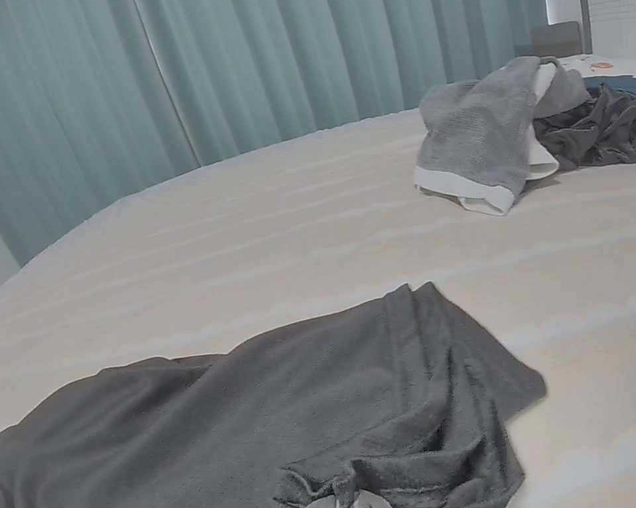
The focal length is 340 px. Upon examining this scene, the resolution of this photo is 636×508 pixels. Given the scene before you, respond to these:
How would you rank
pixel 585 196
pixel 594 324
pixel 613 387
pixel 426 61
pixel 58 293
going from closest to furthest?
pixel 613 387 → pixel 594 324 → pixel 585 196 → pixel 58 293 → pixel 426 61

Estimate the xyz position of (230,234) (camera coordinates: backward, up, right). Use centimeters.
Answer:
(-43.7, 2.6, -11.1)

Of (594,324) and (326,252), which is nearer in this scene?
(594,324)

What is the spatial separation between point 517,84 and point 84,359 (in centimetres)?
48.1

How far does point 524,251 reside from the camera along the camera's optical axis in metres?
0.225

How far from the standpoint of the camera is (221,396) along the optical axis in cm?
14.3

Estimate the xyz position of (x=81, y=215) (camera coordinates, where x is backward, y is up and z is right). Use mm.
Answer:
(-1840, 277, -1392)

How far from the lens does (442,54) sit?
4.467ft

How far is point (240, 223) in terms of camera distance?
0.459 meters

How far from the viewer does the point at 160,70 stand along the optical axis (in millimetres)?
1461

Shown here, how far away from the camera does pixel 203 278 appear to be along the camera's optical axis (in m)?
0.337

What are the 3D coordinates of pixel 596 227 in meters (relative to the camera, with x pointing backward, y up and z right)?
(-0.227, 0.030, 0.219)

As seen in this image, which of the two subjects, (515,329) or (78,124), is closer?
(515,329)

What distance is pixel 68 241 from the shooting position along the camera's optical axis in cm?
98.2

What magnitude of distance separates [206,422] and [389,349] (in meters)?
0.087

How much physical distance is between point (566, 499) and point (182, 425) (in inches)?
6.22

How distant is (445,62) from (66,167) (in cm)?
198.1

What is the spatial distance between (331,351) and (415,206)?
23.8cm

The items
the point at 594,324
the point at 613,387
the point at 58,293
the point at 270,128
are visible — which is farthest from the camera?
the point at 270,128

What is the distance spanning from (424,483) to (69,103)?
84.55 inches

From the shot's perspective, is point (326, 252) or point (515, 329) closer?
point (515, 329)

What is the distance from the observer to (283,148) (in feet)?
3.429

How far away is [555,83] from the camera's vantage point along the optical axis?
1.057ft
